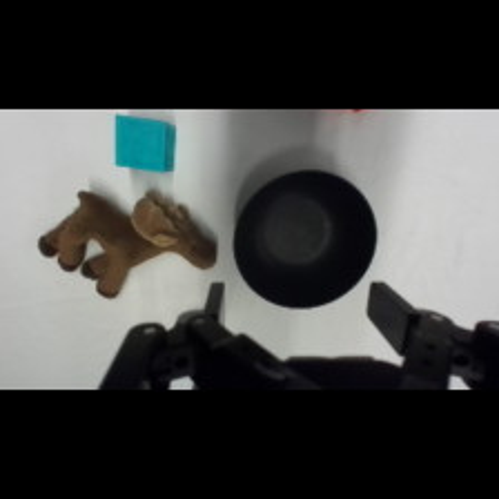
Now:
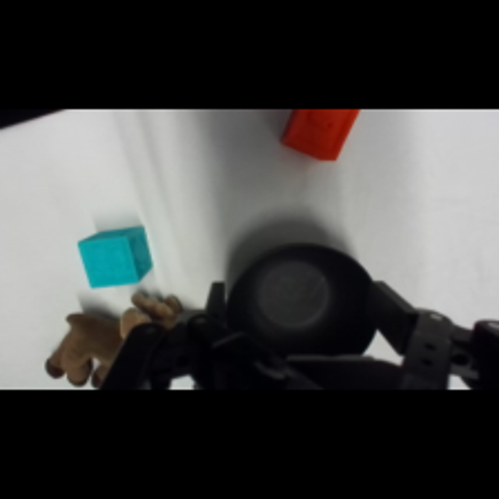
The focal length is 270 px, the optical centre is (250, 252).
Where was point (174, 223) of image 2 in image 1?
[206, 133]
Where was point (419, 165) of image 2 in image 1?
[433, 142]
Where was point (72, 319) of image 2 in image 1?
[83, 196]
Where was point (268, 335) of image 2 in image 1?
[263, 263]
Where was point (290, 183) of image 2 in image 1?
[321, 125]
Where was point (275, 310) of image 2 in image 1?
[275, 242]
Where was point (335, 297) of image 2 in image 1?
[331, 242]
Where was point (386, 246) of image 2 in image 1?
[386, 208]
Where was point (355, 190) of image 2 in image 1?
[375, 148]
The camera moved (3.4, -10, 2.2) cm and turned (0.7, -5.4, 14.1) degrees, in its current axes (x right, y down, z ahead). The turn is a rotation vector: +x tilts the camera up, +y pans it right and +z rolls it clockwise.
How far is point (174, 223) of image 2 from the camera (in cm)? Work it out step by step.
In image 1: (206, 133)
Lens distortion: small
With the camera's turn undone = (206, 133) rotated by (-0.7, 5.4, -14.1) degrees = (205, 150)
Disparity in y = 150 - 223 = -73 px
Pixels from centre = 150 - 252 = -102 px
Depth = (focal length * move down - pixels from centre * move ahead) / disparity = (270 * (-10) - (-102) * 2.2) / (-73) = (-2700 - (-224.4)) / (-73) = -2475.6 / (-73) = 33.9 cm
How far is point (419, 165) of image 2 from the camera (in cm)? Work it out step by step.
In image 1: (433, 142)
Lens distortion: small
With the camera's turn undone = (433, 142) rotated by (-0.7, 5.4, -14.1) degrees = (436, 92)
Disparity in y = 92 - 165 = -73 px
Pixels from centre = 92 - 252 = -160 px
Depth = (focal length * move down - pixels from centre * move ahead) / disparity = (270 * (-10) - (-160) * 2.2) / (-73) = (-2700 - (-352)) / (-73) = -2348 / (-73) = 32.2 cm
